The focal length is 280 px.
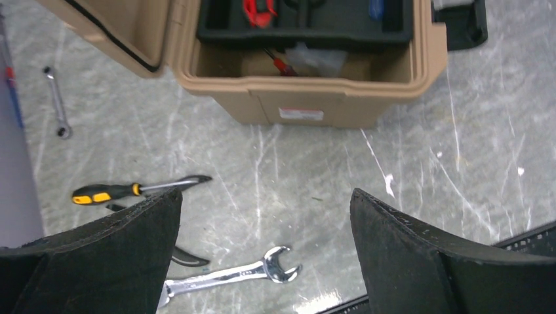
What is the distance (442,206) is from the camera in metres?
0.38

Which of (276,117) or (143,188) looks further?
(143,188)

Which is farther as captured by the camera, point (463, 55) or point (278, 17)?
point (463, 55)

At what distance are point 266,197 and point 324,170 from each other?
9.2 cm

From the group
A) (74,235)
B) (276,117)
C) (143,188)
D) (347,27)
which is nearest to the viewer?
(74,235)

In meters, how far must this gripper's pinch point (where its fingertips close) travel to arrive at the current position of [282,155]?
0.27

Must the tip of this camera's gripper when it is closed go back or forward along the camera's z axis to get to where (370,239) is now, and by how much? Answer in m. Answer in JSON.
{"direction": "back", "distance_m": 0.034}

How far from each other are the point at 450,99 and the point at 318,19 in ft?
0.79

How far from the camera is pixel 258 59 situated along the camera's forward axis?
1.448 feet

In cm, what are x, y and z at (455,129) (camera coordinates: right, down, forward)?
(25.5, -4.1, 40.2)

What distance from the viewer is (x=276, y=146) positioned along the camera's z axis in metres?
0.42

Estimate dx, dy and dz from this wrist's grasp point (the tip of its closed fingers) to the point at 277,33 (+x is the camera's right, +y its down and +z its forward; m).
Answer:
(0.006, -0.136, 0.116)

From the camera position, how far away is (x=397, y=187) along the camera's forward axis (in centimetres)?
39.4

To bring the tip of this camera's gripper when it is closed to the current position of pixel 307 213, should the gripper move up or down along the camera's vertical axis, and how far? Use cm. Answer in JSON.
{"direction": "down", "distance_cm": 6.0}

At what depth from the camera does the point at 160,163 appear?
1.421 feet

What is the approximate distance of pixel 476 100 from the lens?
407 mm

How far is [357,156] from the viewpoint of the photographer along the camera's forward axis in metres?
0.41

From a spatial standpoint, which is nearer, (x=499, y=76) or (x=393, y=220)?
(x=393, y=220)

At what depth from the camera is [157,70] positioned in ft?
0.83

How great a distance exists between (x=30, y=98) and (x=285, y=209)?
0.47m

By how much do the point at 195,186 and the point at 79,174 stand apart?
7.61 inches

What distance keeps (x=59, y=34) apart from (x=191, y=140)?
324mm

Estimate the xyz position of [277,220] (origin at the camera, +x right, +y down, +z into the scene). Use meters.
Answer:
(0.001, 0.088, 0.401)

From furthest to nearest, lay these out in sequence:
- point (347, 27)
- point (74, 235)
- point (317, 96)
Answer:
point (347, 27), point (317, 96), point (74, 235)

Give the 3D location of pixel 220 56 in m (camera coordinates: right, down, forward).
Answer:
(-0.068, -0.122, 0.337)

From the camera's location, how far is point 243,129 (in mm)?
432

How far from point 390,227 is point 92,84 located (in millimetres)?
534
